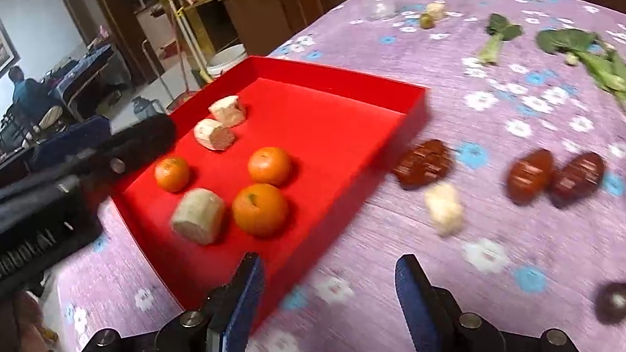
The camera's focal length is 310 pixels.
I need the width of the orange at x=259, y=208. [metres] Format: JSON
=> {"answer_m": 0.036}
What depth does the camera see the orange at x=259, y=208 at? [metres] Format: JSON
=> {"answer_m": 0.194}
